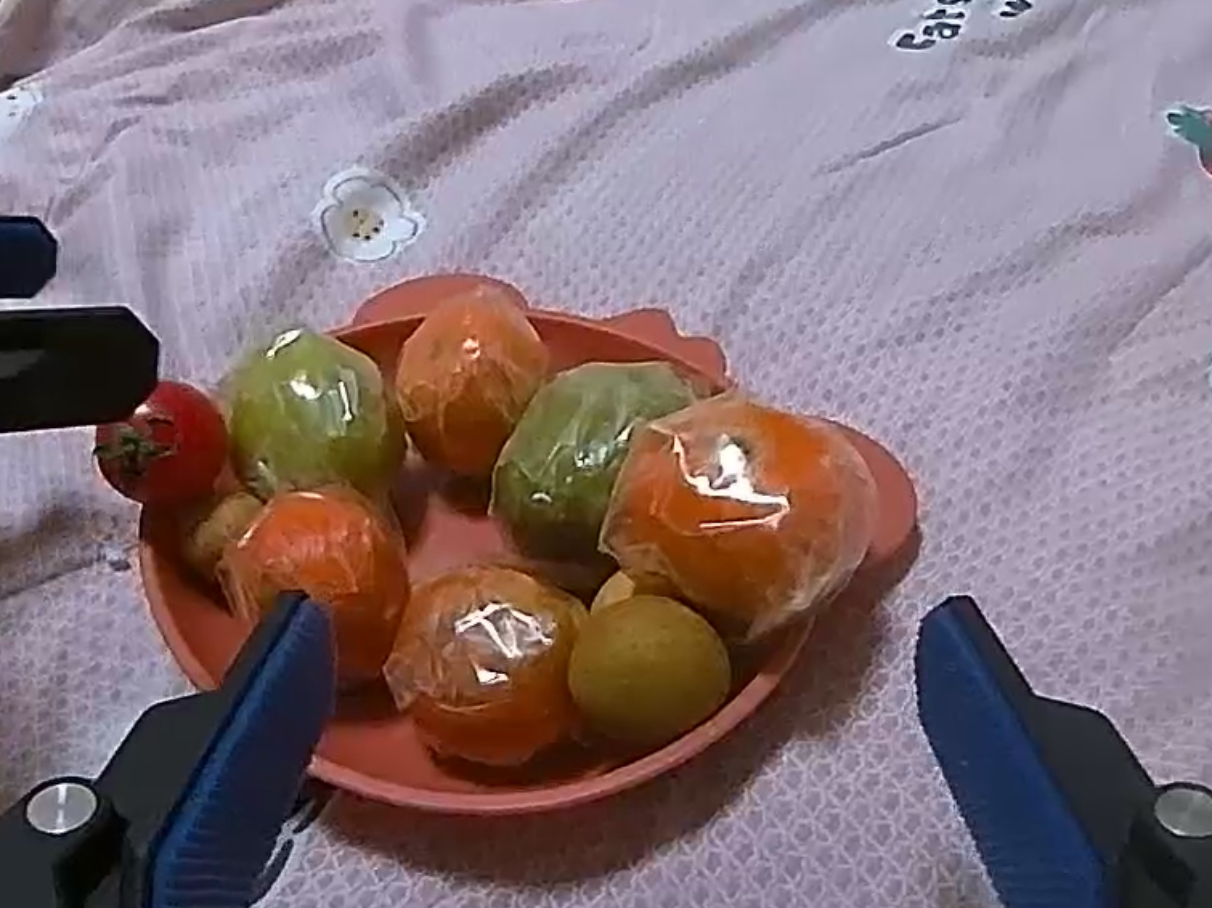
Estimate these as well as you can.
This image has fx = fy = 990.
Question: I'm curious how wide the small yellow-brown fruit is. In inches, please.
Answer: 1.0 inches.

Question: Edge to edge, how wide is one of the oranges, in inches?
Answer: 1.7 inches.

Question: What's the distance to the oranges from the camera position, in inches?
Answer: 6.1 inches.

